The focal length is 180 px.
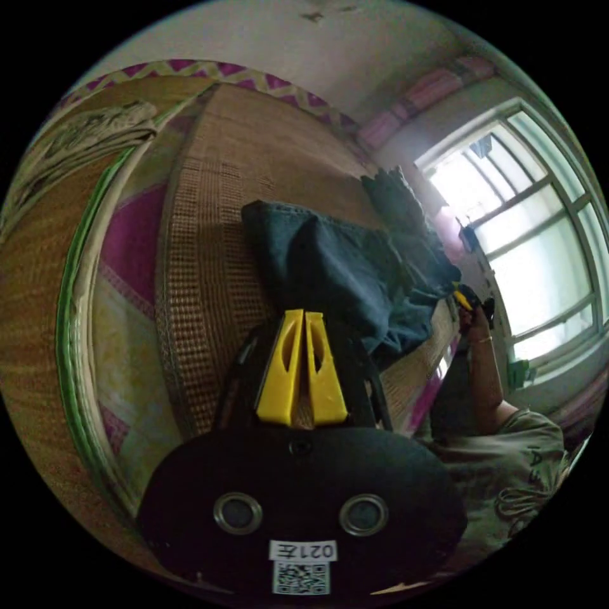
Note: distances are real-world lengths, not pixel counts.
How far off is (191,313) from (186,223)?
0.150m

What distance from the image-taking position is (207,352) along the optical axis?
0.648 feet

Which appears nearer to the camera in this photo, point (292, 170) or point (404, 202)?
point (292, 170)

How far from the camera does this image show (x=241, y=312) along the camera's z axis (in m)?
0.241

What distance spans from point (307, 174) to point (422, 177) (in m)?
1.811

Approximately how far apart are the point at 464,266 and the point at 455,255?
1.255 feet

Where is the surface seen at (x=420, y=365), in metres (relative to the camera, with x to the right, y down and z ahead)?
(0.357, 0.175, 0.491)

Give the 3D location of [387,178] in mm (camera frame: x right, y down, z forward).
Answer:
(381, -632, 676)

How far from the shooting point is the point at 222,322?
221 millimetres

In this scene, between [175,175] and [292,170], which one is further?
[292,170]

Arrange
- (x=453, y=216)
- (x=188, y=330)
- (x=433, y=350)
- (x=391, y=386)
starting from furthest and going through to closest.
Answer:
(x=453, y=216)
(x=433, y=350)
(x=391, y=386)
(x=188, y=330)

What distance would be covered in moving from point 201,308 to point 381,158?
2.493 metres

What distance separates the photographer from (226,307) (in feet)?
0.757

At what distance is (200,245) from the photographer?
233mm

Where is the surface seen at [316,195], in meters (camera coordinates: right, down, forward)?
(0.026, -0.349, 0.480)

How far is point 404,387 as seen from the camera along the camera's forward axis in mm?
407

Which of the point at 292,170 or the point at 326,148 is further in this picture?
the point at 326,148

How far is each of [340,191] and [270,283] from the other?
0.568m

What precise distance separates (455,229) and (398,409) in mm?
1456

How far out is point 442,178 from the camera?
4.504 ft

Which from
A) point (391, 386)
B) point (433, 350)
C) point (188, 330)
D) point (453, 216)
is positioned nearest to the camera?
point (188, 330)

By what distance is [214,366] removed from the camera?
0.197m

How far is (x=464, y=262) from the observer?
1311mm
